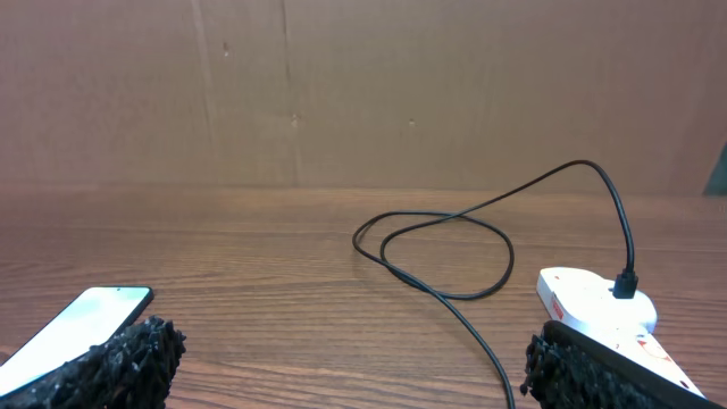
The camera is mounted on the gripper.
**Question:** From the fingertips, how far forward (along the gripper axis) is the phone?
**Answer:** 20.9 cm

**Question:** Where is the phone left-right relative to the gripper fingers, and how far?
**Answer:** 25.2 cm left

